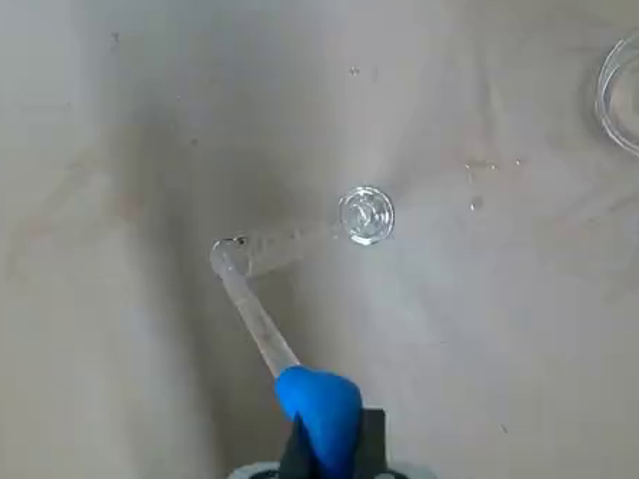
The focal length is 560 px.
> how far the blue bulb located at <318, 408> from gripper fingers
2.4 cm
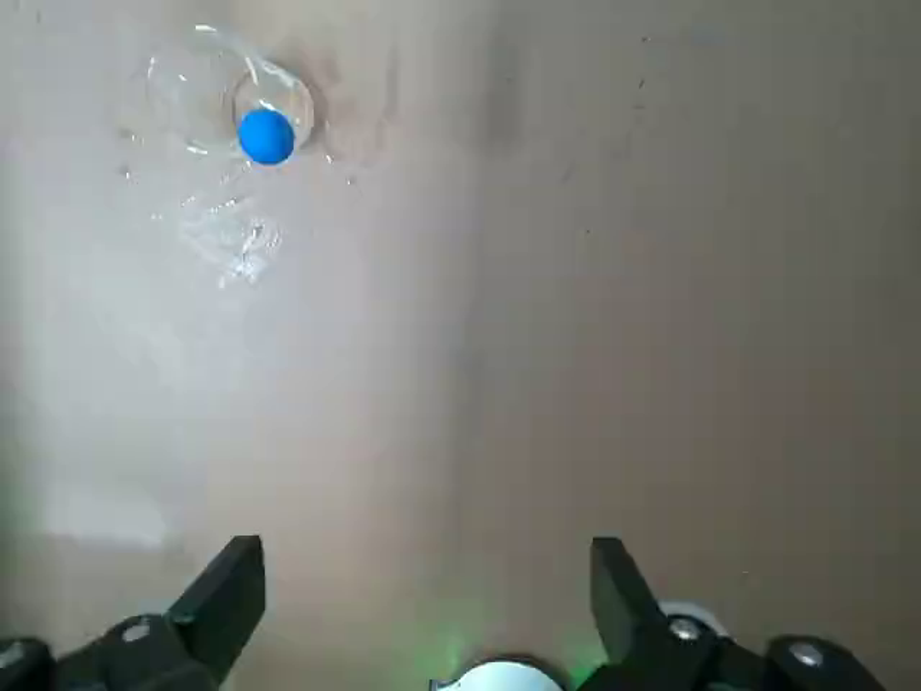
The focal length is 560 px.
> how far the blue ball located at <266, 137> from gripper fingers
29.2 cm
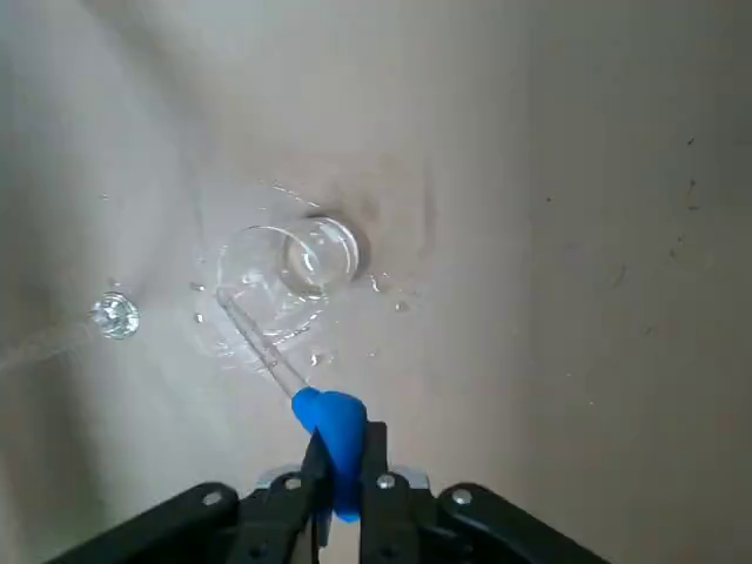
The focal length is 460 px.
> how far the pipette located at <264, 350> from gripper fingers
38.6 cm
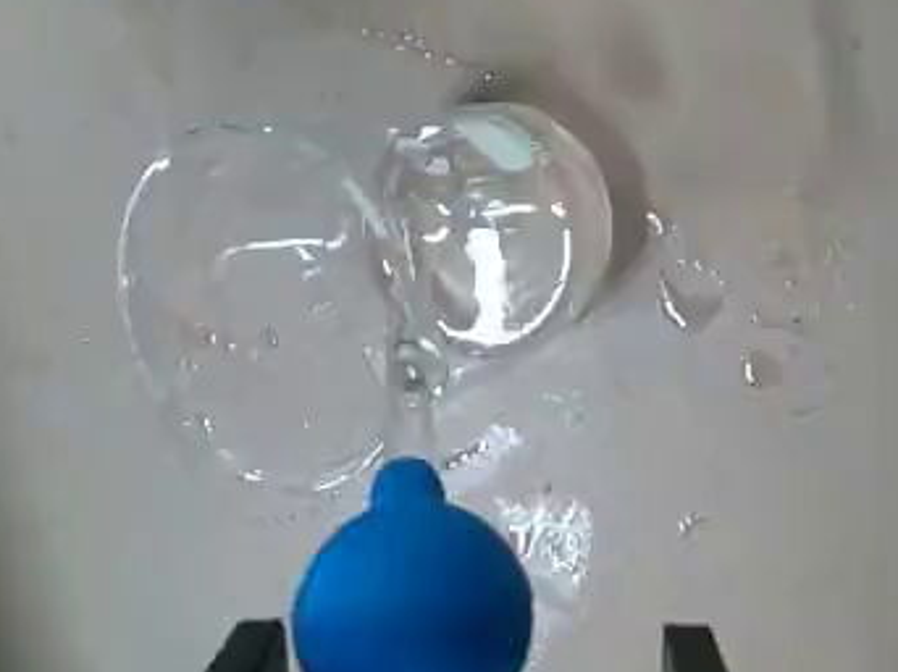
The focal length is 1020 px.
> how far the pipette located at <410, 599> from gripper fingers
2.8 cm
